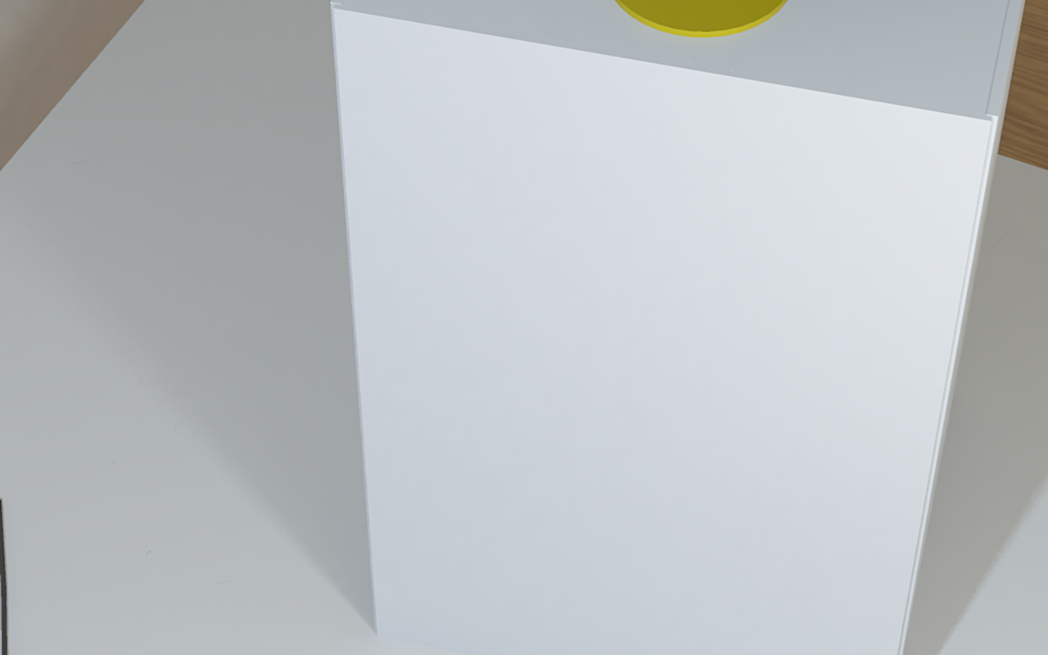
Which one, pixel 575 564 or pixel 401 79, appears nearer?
pixel 401 79

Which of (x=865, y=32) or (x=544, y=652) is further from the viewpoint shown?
(x=544, y=652)

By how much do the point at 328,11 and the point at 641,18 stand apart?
83.8 centimetres

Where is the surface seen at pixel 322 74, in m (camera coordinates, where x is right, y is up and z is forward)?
(-0.154, 0.194, 2.139)

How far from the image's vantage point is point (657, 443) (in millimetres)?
1581

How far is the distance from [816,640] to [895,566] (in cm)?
9.7

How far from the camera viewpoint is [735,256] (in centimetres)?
145.1

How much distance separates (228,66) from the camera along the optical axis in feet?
7.04

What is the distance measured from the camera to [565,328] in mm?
1527

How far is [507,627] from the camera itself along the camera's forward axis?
1755 millimetres

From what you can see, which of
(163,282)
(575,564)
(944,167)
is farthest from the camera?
(163,282)

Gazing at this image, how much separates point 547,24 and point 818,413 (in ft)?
0.94

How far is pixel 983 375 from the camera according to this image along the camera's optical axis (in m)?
1.94

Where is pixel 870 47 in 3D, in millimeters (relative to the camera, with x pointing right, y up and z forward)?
(170, 137, 1370)

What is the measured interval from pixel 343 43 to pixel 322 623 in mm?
521

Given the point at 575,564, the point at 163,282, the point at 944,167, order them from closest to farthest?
the point at 944,167 → the point at 575,564 → the point at 163,282

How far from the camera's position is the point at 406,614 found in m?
1.77

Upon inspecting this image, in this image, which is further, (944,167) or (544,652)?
(544,652)

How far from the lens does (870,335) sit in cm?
147.0

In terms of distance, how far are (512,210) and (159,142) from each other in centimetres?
68.3

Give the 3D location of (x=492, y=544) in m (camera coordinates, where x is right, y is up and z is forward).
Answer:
(-0.019, -0.131, 1.693)

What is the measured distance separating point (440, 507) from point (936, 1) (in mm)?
469

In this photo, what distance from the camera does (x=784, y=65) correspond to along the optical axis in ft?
4.47
